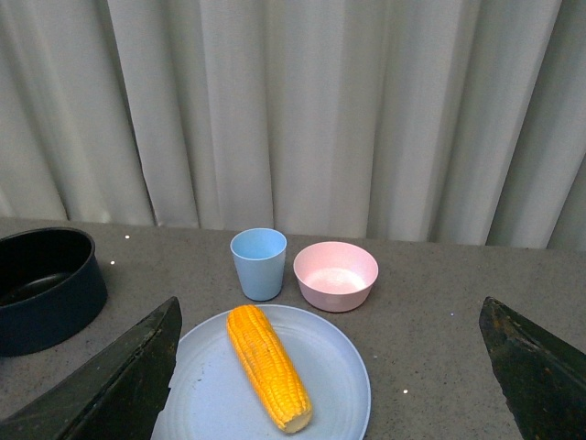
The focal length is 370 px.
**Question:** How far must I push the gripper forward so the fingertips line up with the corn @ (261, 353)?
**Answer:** 18.5cm

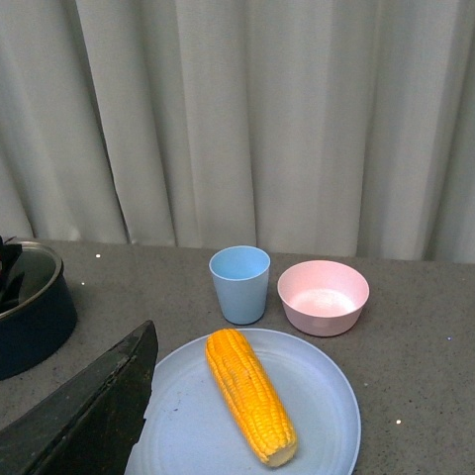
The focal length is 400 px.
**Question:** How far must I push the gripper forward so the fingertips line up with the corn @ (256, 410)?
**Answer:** 15.6cm

